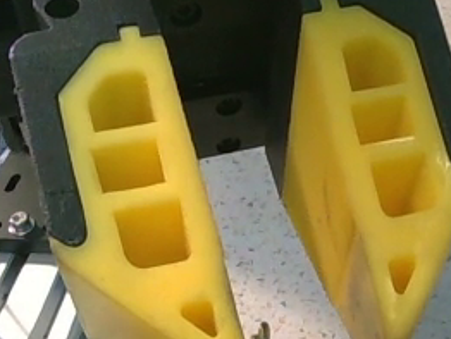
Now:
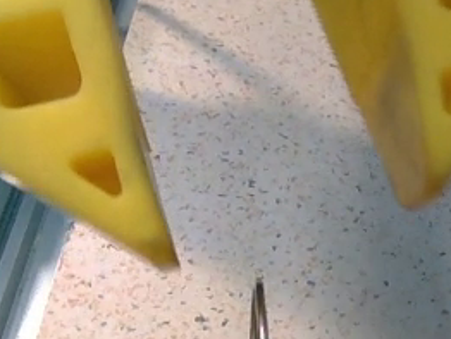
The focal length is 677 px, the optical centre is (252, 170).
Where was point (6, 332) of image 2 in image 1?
out of view
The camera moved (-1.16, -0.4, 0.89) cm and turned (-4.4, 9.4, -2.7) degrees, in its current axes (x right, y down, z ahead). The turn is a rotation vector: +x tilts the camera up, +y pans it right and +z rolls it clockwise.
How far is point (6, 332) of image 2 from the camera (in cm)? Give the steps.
In image 1: out of view, so can't triangulate
Estimated depth ≈ 28.6 cm
